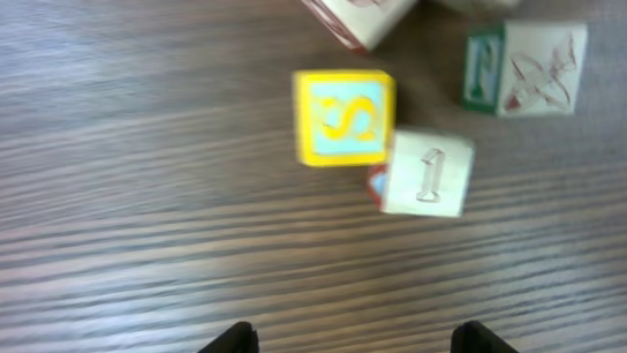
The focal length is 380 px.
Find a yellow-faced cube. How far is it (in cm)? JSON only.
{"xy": [344, 98], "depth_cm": 11.7}
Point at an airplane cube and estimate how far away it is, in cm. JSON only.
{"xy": [418, 186], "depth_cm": 13.2}
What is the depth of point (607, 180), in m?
0.180
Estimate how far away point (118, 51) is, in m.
0.129
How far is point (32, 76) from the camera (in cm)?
12.7
